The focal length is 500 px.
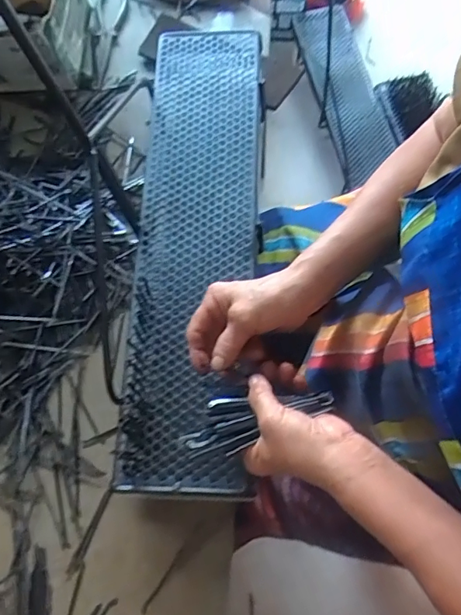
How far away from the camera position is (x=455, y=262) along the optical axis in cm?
31.6

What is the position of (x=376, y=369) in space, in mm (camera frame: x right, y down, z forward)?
(127, 53, 430)

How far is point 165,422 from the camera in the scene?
1.738 ft

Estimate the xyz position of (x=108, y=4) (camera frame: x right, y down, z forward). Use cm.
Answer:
(-20.3, -50.5, 82.6)

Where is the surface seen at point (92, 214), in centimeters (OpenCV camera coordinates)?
(-18.8, -12.6, 68.2)

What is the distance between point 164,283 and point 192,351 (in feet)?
0.433

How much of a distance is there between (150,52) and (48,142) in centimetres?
22.8

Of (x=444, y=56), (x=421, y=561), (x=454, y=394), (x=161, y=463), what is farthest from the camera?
(x=444, y=56)

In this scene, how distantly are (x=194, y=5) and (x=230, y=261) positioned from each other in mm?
528

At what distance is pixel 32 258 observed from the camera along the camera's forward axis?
65.6cm

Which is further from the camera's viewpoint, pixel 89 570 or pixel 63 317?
pixel 63 317

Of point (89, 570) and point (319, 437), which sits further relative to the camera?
point (89, 570)

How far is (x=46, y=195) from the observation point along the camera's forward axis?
69.7 centimetres

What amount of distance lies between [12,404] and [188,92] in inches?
18.26

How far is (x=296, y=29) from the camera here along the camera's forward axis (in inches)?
54.09

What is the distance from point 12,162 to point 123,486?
498mm

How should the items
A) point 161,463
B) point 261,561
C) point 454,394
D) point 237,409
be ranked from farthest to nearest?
1. point 261,561
2. point 161,463
3. point 237,409
4. point 454,394

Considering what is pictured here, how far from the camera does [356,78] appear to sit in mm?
1366

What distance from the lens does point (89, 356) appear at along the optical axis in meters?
0.651

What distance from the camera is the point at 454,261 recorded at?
1.040 feet

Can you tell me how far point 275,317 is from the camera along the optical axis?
18.05 inches

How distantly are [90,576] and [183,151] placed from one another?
1.688ft

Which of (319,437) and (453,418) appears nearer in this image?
(453,418)
